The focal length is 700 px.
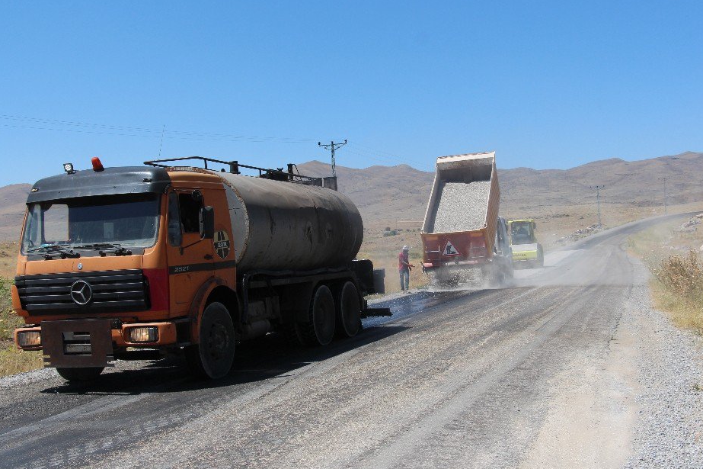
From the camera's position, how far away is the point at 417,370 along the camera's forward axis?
9.23m

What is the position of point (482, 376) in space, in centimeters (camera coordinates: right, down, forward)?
(164, 178, 873)

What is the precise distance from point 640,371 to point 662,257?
83.6 feet

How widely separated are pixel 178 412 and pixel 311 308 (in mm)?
4978

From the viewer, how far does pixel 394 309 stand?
19.0 meters

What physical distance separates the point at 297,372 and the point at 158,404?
7.30 feet

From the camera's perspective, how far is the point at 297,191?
40.3ft

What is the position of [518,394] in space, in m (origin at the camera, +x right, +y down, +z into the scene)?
(1.84, 1.77, 7.68)

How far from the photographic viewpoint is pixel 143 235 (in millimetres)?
8385

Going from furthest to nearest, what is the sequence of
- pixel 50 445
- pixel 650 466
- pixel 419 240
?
1. pixel 419 240
2. pixel 50 445
3. pixel 650 466

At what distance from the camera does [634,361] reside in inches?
377

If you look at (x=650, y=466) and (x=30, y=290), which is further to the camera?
(x=30, y=290)

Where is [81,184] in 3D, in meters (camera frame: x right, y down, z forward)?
(-3.37, -0.62, 8.72)

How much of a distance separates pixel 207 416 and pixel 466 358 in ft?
14.2

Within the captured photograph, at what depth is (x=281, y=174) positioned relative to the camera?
12925 millimetres

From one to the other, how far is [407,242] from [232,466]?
227ft

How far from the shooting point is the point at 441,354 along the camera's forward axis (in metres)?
10.4

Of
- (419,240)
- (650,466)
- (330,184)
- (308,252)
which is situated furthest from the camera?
(419,240)

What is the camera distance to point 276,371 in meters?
9.61

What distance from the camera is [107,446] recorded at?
239 inches

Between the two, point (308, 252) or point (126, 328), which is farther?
point (308, 252)

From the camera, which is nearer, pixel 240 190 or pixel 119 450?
pixel 119 450

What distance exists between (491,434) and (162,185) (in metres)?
4.88
